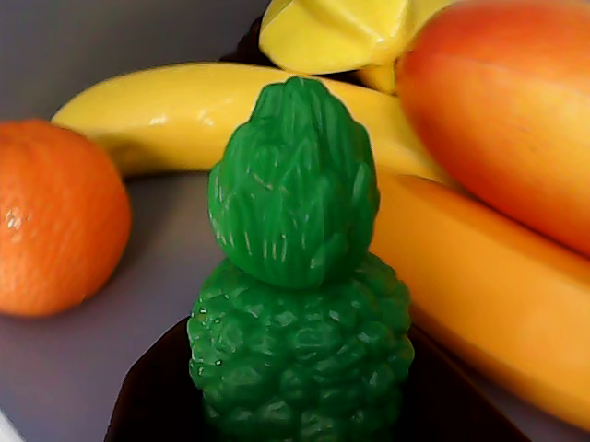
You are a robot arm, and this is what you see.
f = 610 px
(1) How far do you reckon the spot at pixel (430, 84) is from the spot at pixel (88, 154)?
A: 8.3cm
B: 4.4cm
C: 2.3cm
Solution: A: 8.3cm
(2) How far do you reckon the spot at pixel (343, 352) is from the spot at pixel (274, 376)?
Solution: 1.0cm.
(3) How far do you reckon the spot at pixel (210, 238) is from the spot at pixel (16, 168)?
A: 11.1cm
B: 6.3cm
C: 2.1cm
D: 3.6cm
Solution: B: 6.3cm
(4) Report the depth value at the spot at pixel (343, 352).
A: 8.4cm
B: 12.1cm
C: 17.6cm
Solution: A: 8.4cm
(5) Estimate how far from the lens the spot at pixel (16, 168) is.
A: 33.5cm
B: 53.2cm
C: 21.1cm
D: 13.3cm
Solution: D: 13.3cm
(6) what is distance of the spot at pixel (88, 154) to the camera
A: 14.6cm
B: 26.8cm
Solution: A: 14.6cm
